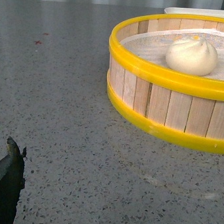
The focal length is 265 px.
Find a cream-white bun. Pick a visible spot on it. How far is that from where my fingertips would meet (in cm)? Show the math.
Where the fingertips would meet: pixel (134, 152), depth: about 10.2 cm
Cream-white bun: pixel (192, 56), depth: about 28.0 cm
Forward = object depth - fingertip depth = 28.0 - 10.2 = 17.8 cm
Right of the fingertips: about 8.0 cm
Down from the fingertips: about -6.9 cm
Straight-line distance = sqrt(forward^2 + right^2 + down^2) = sqrt(17.8^2 + 8.0^2 + (-6.9)^2) = 20.7 cm
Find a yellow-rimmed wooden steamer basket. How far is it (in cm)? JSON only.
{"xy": [207, 114], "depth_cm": 20.8}
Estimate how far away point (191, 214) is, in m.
0.17
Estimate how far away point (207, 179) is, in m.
0.20
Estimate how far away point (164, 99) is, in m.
0.22
